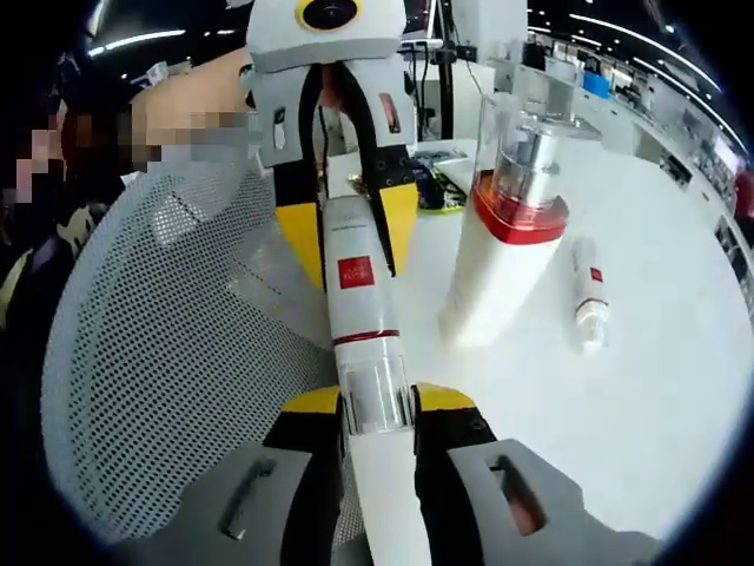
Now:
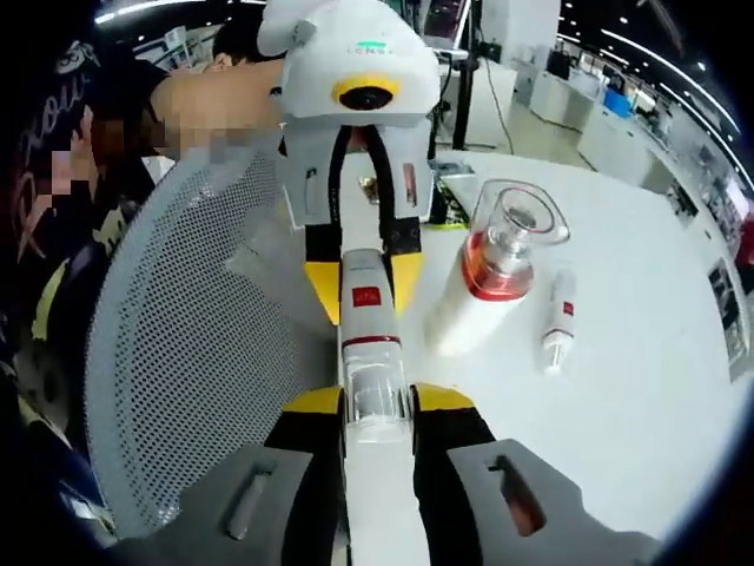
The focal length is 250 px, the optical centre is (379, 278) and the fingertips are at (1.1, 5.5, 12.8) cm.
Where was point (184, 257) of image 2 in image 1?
[158, 260]
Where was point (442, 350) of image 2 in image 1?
[460, 343]
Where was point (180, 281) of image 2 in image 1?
[154, 285]
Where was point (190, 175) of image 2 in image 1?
[162, 175]
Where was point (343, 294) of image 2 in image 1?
[327, 262]
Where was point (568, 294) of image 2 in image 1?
[592, 261]
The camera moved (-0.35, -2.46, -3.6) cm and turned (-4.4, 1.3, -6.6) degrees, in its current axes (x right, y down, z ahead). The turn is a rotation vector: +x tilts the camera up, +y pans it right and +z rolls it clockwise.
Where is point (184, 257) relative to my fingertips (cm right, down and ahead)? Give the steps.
In image 1: (158, 260)
Lens distortion: too large to triangulate
Estimated depth ≈ 14.8 cm
Right of the camera ≈ -15.0 cm
Down from the camera ≈ -1.6 cm
Offset = (right, down, depth) − fingertips = (-15.0, -1.6, 14.8) − (1.1, 5.5, 12.8) = (-16.1, -7.1, 2.0) cm
Would closing now pinch that exact spot? no
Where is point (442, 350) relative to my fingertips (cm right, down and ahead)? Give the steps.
In image 1: (460, 343)
Lens distortion: small
Corrected for the turn = (460, 343) rotated by (4.4, -1.3, 6.6) degrees = (446, 331)
Parallax in y = 331 − 350 = -19 px
Pixels from centre = 331 − 278 = 53 px
Depth = (focal length × move down − pixels from centre × move ahead) / parallax = (250 × (-2.46) − 53 × (-3.6)) / (-19) = (-615 − (-190.8)) / (-19) = -424.2 / (-19) = 22.3 cm
Right of the camera ≈ 5.9 cm
Down from the camera ≈ 6.8 cm
Offset = (right, down, depth) − fingertips = (5.9, 6.8, 22.3) − (1.1, 5.5, 12.8) = (4.8, 1.3, 9.5) cm
Would closing now pinch that exact spot? no
